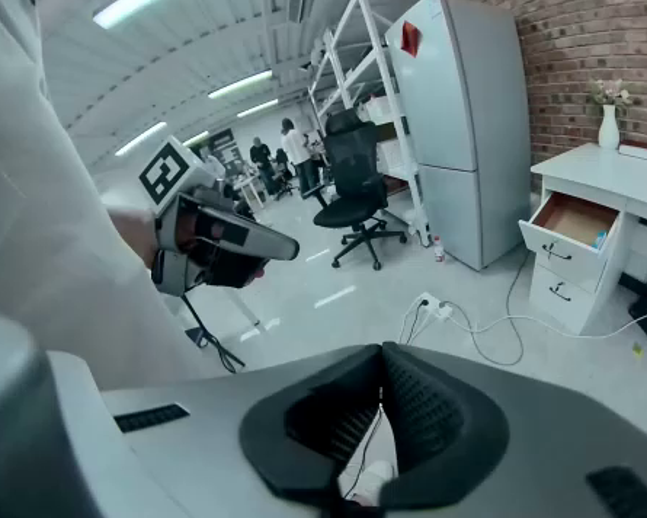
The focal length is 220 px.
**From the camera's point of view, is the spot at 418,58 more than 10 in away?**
yes

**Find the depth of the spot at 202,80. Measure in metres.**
3.363

